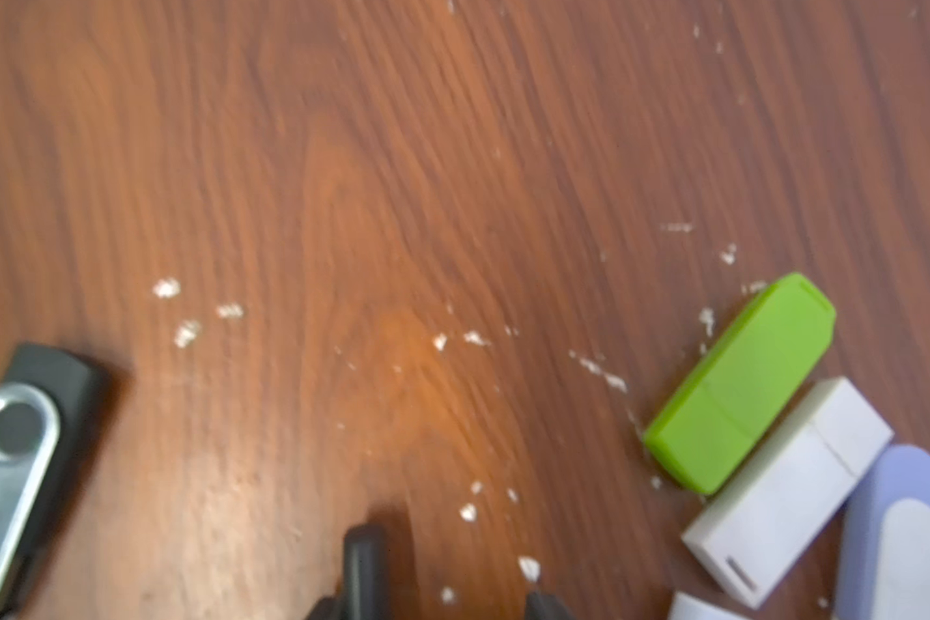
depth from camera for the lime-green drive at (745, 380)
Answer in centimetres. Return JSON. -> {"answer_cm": 10.5}
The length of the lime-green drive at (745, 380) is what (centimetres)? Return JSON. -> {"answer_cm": 5.9}
